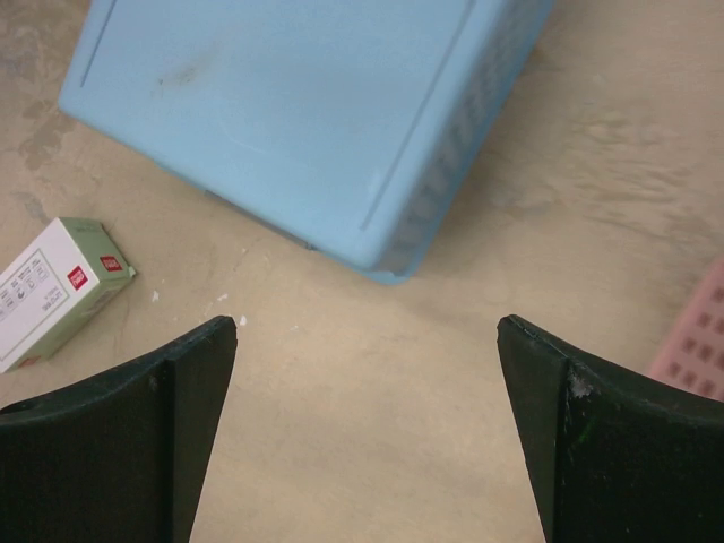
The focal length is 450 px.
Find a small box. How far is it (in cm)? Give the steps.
Location: (71, 270)
Edges: (15, 261), (79, 328)
Span in the image = sqrt((79 - 15)**2 + (328 - 261)**2) = 93 px
Actual span ~ 6.1 cm
Depth = focal length * actual span / span in the image = 450 * 6.1 / 93 = 29.5 cm
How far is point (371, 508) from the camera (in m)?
0.291
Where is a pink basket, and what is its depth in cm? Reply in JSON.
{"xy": [690, 361], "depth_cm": 24.3}
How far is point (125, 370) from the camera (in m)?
0.096
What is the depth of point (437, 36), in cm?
18.3
